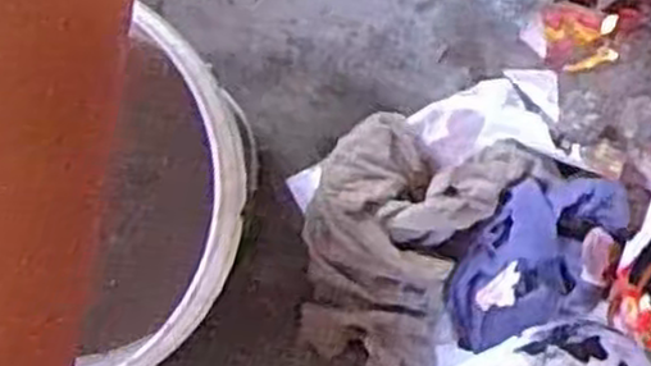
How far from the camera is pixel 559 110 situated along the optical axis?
81.3 centimetres

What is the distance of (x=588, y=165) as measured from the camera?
78.2 centimetres

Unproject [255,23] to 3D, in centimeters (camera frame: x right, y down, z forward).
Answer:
(-5.5, -13.1, 83.4)

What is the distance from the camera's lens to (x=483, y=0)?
82.8 centimetres

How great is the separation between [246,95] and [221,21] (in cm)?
6.3

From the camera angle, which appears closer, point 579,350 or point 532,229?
point 579,350

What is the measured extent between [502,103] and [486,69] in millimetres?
33

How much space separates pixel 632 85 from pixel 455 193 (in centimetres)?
19.1

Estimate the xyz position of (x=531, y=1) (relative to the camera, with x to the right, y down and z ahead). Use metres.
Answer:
(0.174, -0.154, 0.829)

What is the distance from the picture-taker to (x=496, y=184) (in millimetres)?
771

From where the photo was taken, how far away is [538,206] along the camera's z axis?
2.494 feet

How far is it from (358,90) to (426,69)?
59 millimetres

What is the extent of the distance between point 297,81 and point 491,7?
0.568 ft

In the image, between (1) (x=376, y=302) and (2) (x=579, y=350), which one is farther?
(1) (x=376, y=302)

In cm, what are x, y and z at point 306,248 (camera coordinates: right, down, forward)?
(-1.4, 5.3, 81.4)

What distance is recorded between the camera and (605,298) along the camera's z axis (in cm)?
77.3

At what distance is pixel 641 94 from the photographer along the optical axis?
2.663 feet

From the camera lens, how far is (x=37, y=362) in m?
0.18

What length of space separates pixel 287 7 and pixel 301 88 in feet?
0.23

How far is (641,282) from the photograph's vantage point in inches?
30.85
